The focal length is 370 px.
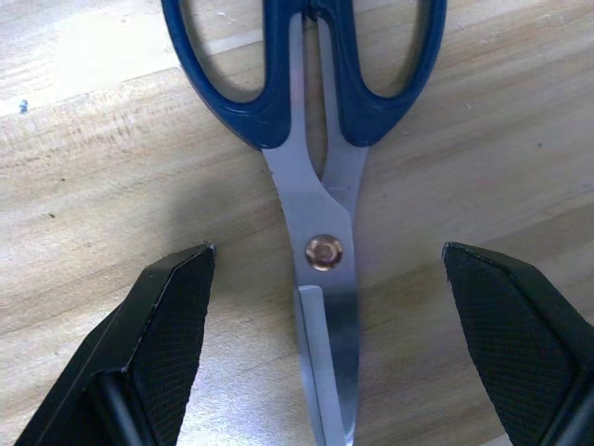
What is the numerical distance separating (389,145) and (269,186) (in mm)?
40

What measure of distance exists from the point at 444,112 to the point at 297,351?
89 millimetres

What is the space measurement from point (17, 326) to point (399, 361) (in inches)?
4.51

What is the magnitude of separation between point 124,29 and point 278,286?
0.089 meters

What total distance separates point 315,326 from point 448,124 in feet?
0.254

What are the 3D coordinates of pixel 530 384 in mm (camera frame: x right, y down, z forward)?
(44, 30, 68)

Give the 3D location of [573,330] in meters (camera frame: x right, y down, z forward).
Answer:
(0.048, 0.018, 0.062)

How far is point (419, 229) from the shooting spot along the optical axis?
4.54 inches

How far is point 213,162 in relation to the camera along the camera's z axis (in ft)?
0.358

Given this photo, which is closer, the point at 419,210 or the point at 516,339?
the point at 516,339

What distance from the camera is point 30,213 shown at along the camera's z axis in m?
0.106

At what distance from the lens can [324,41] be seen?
10.4 centimetres

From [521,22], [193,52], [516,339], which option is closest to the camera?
[516,339]

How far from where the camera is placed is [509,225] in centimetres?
11.9

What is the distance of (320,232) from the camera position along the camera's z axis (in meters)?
0.103

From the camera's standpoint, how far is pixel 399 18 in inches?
4.56

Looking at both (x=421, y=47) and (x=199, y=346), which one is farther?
(x=421, y=47)

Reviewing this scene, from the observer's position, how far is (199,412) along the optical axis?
0.354 ft

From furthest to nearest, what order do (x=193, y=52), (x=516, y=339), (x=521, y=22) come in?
(x=521, y=22)
(x=193, y=52)
(x=516, y=339)

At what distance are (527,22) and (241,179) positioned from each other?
110 millimetres

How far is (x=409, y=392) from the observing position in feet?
0.374

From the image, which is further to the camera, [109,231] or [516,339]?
[109,231]

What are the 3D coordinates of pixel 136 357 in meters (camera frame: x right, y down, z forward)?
(-0.026, 0.022, 0.060)
